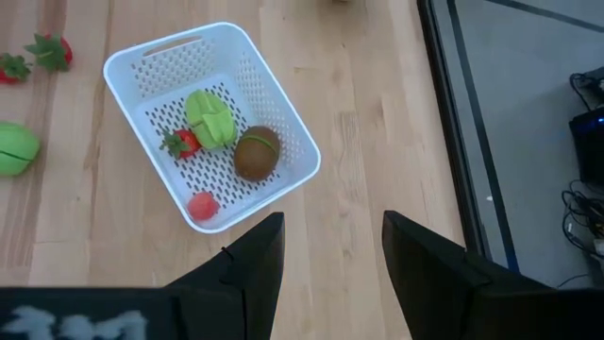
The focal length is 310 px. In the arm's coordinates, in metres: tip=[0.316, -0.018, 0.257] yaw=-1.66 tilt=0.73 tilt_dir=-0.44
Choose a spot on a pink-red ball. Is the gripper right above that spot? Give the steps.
Pink-red ball: pixel (203, 205)
Going straight down, the gripper lands at: (244, 255)
Gap right in the image ~ -0.050 m
Gap up in the image ~ 0.050 m
Image right, in the arm's axes = (cos(yaw), sin(yaw)) = (cos(-1.66), sin(-1.66)) = (-0.089, -0.996)
Image up, in the arm's axes = (-sin(yaw), cos(yaw)) = (0.996, -0.089)
Move = gap right * image right + gap up * image up = -0.050 * (-0.089, -0.996) + 0.050 * (0.996, -0.089) = (0.054, 0.045) m
New position = tip + move = (0.316, -0.018) + (0.054, 0.045) = (0.370, 0.027) m
Distance to move = sqrt(0.054**2 + 0.045**2) = 0.070 m
Lined up (within 0.02 m)? 0.070 >= 0.02, so no
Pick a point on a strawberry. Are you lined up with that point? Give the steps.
Strawberry: pixel (181, 142)
Going straight down, the gripper lands at: (244, 255)
Gap right in the image ~ -0.080 m
Gap up in the image ~ 0.115 m
Image right, in the arm's axes = (cos(yaw), sin(yaw)) = (cos(-1.66), sin(-1.66)) = (-0.089, -0.996)
Image up, in the arm's axes = (-sin(yaw), cos(yaw)) = (0.996, -0.089)
Move = gap right * image right + gap up * image up = -0.080 * (-0.089, -0.996) + 0.115 * (0.996, -0.089) = (0.122, 0.069) m
New position = tip + move = (0.316, -0.018) + (0.122, 0.069) = (0.438, 0.051) m
Distance to move = sqrt(0.122**2 + 0.069**2) = 0.140 m
Lined up (within 0.02 m)? 0.140 >= 0.02, so no
